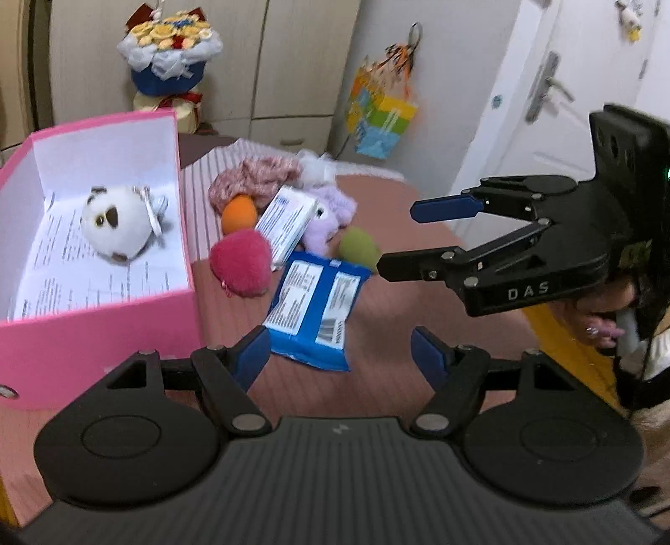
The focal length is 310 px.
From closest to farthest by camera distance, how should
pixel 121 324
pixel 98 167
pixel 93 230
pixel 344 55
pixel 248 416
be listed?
1. pixel 248 416
2. pixel 121 324
3. pixel 93 230
4. pixel 98 167
5. pixel 344 55

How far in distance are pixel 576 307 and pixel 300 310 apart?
199mm

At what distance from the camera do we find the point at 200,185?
376mm

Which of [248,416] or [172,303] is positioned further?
[172,303]

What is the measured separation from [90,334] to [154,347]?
3.8 cm

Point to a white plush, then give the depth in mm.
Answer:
[115,224], 214 mm

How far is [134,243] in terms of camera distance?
23.7 cm

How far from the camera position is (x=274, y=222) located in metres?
0.302

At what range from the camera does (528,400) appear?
0.061 m

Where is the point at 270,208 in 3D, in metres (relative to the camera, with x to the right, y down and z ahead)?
(-0.068, -0.051, 0.308)

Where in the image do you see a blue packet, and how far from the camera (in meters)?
[317, 310], 0.250 meters

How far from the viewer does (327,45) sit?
92.0 centimetres

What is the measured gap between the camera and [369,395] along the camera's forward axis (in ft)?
0.747

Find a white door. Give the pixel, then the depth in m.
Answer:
(565,83), 0.600 m

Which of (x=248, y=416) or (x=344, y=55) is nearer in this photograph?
(x=248, y=416)

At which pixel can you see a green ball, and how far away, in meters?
[357,247], 0.311 meters

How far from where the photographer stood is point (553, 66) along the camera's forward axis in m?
0.540

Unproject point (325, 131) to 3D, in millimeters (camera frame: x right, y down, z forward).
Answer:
(-51, -512, 1187)

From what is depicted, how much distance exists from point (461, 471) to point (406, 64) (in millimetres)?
913

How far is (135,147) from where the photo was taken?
0.299 meters

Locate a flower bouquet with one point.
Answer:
(169,63)

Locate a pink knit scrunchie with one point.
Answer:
(256, 177)

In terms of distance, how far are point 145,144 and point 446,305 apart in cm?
39.4
